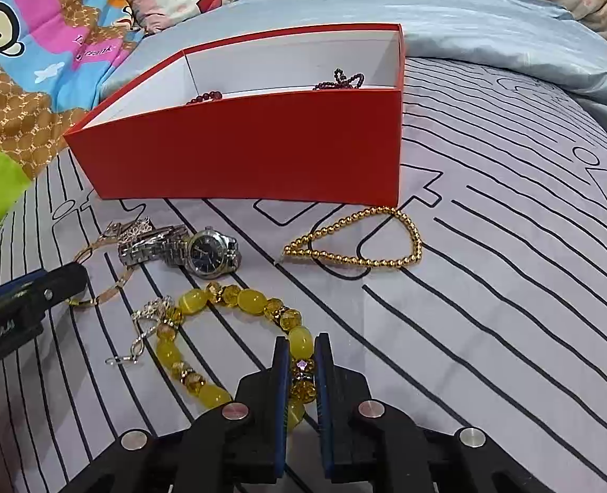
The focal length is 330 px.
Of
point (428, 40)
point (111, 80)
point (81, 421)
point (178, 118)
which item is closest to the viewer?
point (81, 421)

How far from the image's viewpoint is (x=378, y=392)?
11.1 centimetres

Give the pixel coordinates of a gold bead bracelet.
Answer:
(370,240)

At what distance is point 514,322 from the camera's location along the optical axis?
116mm

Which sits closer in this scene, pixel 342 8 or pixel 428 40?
pixel 428 40

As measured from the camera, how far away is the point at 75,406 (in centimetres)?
11.9

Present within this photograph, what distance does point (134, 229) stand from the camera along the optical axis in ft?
0.64

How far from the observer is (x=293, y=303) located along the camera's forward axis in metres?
0.14

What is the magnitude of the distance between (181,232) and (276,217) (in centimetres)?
5.5

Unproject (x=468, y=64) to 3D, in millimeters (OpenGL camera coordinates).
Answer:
(199, 225, -317)

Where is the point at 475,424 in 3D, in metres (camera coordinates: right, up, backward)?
(0.063, -0.064, -0.094)

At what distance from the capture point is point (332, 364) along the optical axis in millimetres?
95

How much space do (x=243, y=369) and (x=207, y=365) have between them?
0.055 ft

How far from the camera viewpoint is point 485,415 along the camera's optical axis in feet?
0.31

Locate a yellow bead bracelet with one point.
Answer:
(243, 303)

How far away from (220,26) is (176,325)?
2.027 feet

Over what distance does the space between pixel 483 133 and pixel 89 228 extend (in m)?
0.30

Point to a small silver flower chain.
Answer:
[145,329]

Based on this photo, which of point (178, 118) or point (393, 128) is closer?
point (393, 128)

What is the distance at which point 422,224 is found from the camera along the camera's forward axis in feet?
0.52
